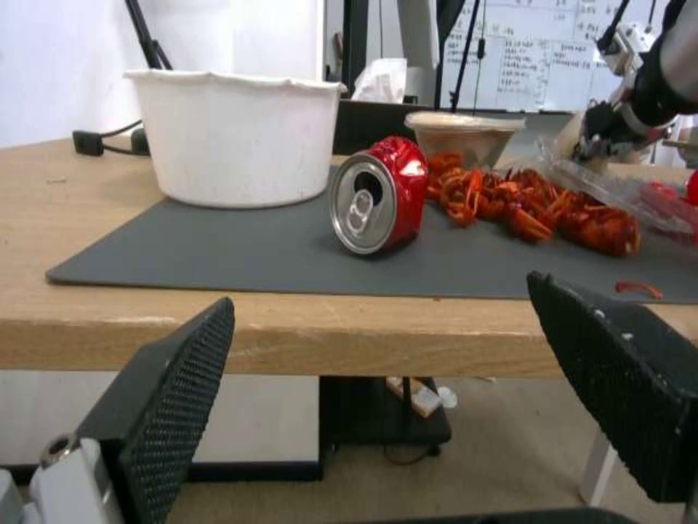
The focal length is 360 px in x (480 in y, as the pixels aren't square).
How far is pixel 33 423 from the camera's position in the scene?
38.83 inches

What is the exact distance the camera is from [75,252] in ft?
0.788

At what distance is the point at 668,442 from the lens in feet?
0.223

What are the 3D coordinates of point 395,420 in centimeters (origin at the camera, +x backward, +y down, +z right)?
(-119.6, 39.0, 15.9)

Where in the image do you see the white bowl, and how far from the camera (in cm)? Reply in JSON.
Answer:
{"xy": [233, 138], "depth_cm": 31.1}

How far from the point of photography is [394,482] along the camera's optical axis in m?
1.086

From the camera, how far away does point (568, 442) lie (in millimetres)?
1264

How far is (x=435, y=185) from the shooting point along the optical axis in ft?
1.382

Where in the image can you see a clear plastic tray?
(625, 193)

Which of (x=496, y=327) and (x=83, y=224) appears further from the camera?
(x=83, y=224)

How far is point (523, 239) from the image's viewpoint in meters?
0.308

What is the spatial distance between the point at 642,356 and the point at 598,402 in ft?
0.055

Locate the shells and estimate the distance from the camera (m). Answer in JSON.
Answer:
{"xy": [537, 210], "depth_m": 0.309}

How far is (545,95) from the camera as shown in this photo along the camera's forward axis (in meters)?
2.464

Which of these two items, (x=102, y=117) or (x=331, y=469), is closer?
(x=102, y=117)

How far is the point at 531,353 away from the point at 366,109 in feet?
1.812

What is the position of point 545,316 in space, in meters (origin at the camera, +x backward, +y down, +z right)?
(-0.109, 0.011, 0.061)

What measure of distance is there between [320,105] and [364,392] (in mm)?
1060

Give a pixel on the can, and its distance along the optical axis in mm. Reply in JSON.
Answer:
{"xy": [378, 195], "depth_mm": 247}

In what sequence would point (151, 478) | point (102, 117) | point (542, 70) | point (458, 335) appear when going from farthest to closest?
1. point (542, 70)
2. point (102, 117)
3. point (458, 335)
4. point (151, 478)

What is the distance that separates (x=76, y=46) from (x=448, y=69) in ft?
7.333
